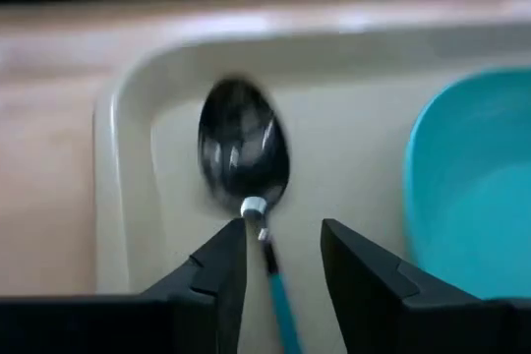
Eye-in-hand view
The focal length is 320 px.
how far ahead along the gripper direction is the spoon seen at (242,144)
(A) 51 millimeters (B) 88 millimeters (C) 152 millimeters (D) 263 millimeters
A
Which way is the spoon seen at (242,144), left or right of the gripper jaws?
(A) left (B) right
A
